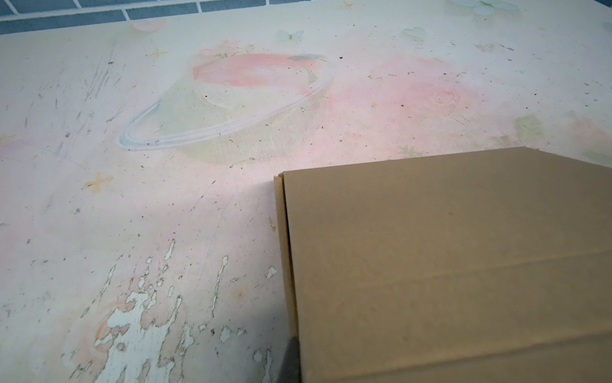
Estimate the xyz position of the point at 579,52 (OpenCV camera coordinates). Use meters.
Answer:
(0.397, -0.188, 0.374)

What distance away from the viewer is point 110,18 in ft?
1.412

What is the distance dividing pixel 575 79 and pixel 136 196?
1.777 ft

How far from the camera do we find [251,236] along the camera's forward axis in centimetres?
19.3

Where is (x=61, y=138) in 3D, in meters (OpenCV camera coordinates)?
(-0.264, -0.054, 0.254)

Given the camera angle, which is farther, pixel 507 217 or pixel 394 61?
pixel 394 61

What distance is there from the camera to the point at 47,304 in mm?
160

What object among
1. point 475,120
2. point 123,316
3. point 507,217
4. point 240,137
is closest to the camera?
point 507,217

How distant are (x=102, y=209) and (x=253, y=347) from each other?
17.6cm

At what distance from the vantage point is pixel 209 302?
0.163 metres

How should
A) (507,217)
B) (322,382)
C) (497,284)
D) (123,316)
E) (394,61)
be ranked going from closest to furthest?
(322,382) → (497,284) → (507,217) → (123,316) → (394,61)

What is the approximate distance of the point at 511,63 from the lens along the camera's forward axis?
35.3 cm

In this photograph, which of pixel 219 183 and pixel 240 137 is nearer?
pixel 219 183

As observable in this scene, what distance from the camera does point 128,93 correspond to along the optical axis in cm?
29.9

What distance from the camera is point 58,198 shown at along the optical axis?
8.31 inches

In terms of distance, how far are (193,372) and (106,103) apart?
0.305 meters

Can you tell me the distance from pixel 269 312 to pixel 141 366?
3.35 inches

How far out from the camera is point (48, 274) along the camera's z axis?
172 millimetres

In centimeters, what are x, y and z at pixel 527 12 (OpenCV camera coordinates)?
(38.5, -28.8, 44.8)

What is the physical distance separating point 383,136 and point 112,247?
0.271m

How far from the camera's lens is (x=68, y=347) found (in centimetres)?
14.5

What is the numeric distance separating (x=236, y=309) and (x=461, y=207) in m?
0.158

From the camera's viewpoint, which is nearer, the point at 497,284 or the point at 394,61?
the point at 497,284
